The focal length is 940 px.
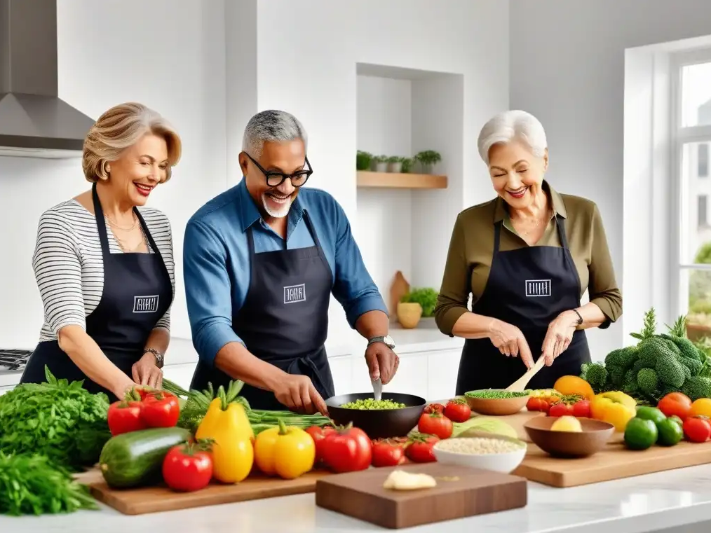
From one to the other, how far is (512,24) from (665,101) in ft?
3.65

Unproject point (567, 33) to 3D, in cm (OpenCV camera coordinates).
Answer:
(115, -127, 512)

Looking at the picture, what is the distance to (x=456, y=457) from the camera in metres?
1.80

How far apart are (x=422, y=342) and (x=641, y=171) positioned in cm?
143

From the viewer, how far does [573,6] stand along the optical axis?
5077mm

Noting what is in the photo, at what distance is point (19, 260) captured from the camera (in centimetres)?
421

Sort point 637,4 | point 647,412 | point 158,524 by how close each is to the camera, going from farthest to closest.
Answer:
point 637,4
point 647,412
point 158,524

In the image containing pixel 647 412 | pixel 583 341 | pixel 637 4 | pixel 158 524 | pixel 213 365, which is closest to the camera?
pixel 158 524

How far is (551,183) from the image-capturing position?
5198mm

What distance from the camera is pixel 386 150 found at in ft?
18.3

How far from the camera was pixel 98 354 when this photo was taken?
236cm

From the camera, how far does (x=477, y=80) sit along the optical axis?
5.42 metres

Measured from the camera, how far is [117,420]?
6.19 feet

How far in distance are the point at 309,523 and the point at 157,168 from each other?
132cm

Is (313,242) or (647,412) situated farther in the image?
(313,242)

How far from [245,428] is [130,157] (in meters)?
1.04

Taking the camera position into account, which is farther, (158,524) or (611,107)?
(611,107)

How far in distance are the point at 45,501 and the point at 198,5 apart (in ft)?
11.5

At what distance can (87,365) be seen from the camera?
2342 mm

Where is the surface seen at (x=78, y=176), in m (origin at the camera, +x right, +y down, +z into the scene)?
(-1.27, -0.41, 4.33)

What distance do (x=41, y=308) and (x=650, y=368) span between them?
111 inches

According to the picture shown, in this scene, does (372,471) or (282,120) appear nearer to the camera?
(372,471)

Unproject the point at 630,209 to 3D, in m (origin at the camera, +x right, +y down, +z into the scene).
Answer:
(1.40, -0.29, 4.82)
